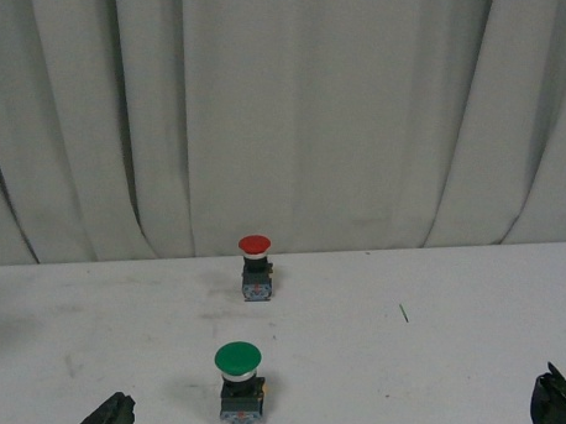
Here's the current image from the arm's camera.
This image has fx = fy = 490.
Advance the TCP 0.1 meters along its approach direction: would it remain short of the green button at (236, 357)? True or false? True
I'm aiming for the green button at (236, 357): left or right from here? My answer: left.
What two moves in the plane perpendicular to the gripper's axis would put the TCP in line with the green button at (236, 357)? It's 0.039 meters to the left and 0.184 meters down.
